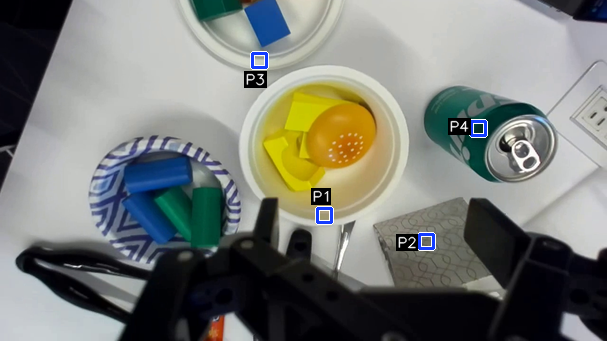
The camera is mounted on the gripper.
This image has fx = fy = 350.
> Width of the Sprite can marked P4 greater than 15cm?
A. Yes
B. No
B
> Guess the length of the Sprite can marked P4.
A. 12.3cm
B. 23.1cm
A
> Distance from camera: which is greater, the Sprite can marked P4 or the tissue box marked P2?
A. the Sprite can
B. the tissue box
B
